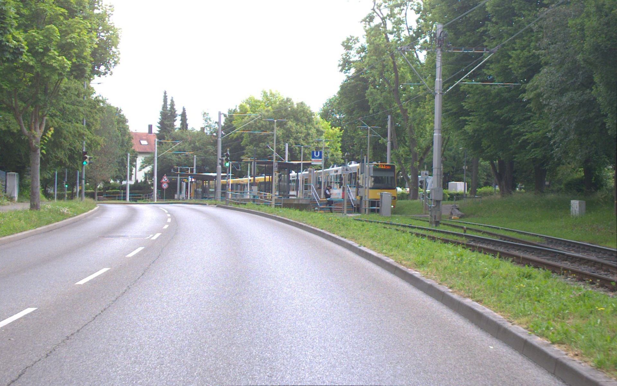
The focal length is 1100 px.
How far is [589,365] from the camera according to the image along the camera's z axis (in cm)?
809

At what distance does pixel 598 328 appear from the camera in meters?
9.71

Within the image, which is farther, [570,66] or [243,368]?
[570,66]

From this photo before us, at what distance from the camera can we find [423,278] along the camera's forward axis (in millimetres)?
15232

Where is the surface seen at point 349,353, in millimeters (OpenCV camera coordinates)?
(374, 1416, 9538)

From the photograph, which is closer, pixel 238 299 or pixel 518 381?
pixel 518 381

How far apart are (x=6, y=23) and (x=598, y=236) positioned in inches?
801

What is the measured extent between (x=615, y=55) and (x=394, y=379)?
1022 inches

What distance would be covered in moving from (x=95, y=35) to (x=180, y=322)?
24.8m

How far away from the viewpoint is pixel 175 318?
1196 centimetres

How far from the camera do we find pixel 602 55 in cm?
3280

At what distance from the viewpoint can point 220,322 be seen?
38.0 ft

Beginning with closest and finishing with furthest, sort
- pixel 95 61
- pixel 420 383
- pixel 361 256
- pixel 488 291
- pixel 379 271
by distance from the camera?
pixel 420 383
pixel 488 291
pixel 379 271
pixel 361 256
pixel 95 61

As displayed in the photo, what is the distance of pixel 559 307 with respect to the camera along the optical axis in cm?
1078

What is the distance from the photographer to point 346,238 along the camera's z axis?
83.6 ft

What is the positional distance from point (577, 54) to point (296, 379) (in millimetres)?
35076

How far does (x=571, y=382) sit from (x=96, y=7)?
31024mm

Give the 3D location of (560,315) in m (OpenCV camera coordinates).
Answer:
(2.41, 1.19, 10.42)

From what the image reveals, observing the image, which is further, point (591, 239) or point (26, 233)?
point (591, 239)

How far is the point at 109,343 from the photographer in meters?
10.1

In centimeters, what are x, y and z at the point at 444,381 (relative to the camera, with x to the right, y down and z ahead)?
(103, 142, 818)

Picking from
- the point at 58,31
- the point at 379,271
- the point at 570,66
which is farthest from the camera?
the point at 570,66

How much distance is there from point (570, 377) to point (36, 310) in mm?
6762
